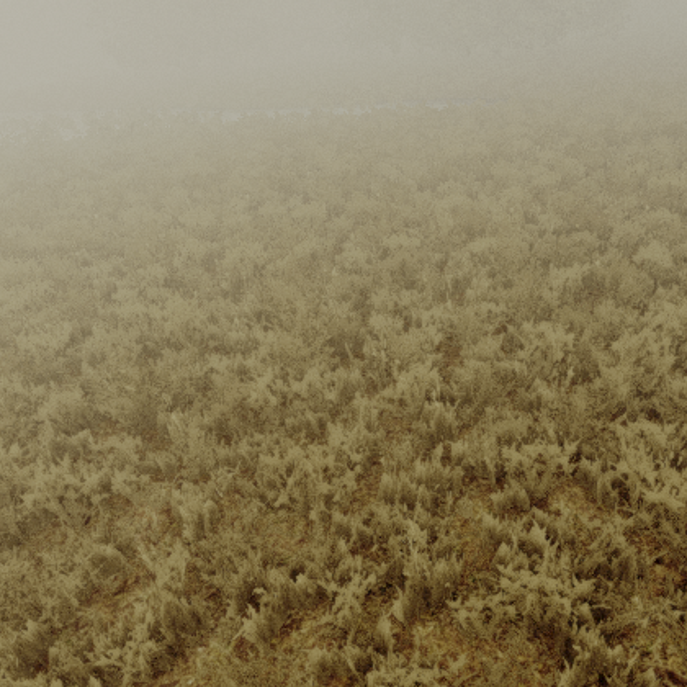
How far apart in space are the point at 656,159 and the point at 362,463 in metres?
10.5

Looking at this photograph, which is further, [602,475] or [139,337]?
[139,337]

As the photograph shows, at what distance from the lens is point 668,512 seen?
3.55 meters

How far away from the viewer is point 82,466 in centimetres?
494

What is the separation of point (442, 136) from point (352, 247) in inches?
308

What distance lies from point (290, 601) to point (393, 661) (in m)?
0.97

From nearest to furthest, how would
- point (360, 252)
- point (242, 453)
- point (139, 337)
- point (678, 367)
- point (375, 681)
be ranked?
point (375, 681)
point (242, 453)
point (678, 367)
point (139, 337)
point (360, 252)

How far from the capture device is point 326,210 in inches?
406

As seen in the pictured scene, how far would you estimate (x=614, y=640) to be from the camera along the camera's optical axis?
3.23 metres

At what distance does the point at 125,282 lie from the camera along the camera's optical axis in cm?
835

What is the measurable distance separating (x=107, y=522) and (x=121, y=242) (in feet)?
20.5

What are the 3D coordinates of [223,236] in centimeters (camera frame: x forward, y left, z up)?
(963, 212, 196)

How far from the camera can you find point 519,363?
17.2ft

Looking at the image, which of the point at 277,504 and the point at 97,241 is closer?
the point at 277,504

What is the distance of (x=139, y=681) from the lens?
3403 millimetres

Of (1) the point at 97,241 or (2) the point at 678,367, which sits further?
(1) the point at 97,241

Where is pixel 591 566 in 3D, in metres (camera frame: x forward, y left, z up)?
(3.37, -1.64, -1.46)

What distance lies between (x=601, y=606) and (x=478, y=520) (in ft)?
3.74

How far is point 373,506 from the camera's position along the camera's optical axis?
4.03 m

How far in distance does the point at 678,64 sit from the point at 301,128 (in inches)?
738

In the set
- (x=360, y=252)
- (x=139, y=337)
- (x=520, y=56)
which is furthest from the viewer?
(x=520, y=56)
